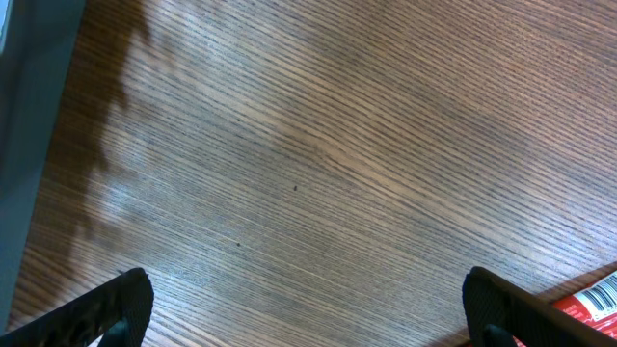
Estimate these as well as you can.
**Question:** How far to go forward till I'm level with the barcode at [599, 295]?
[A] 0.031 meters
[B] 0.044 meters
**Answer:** B

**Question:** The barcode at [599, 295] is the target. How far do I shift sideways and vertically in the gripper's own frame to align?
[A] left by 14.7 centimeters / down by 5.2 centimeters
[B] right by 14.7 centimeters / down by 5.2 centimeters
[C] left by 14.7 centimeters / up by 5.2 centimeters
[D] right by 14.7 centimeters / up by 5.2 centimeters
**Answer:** B

